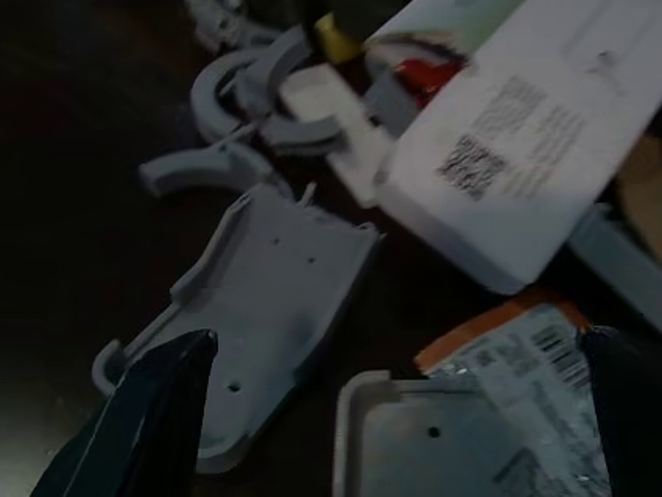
In terms of depth, which comes first from the camera: the spot at pixel x=197, y=382 or the square plate at x=429, y=475?

Should be the spot at pixel x=197, y=382.

What distance separates the spot at pixel x=541, y=212 from the camera? Measure in cm.

The camera is 17.9 cm from the spot at pixel x=541, y=212.

From where this photo was taken, how far away is the spot at pixel x=343, y=242? Measure in cm.

Somewhere near 18.9 cm.

hey which is further back, the spot at pixel x=374, y=407 or the spot at pixel x=159, y=21

The spot at pixel x=159, y=21 sits farther back.

Estimate how far from the lens the spot at pixel x=262, y=422 is. Measure in cm.

15.8 cm.

Guess how far the spot at pixel x=533, y=193 is from the lens. Measure in cm.

I'd estimate 18.0 cm.

how far away is the square plate at x=429, y=475 from the spot at pixel x=262, y=422
Measure in cm.

About 4.3 cm, straight-line.

